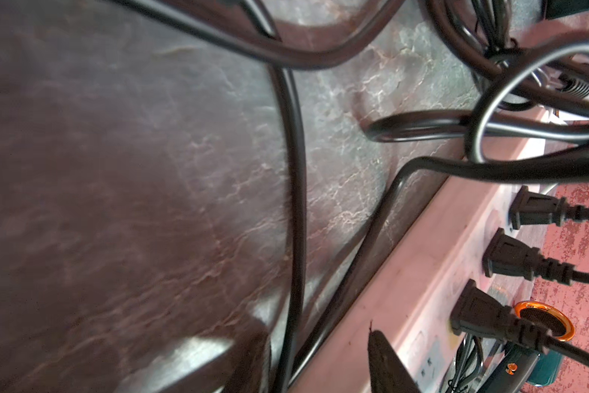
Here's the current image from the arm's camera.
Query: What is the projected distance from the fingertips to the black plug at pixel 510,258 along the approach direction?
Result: Around 5.7 centimeters
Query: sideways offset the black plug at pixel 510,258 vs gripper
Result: Right: 11.3 centimeters
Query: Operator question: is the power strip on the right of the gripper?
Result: Yes
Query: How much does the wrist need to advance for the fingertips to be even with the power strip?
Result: Around 2.1 centimeters
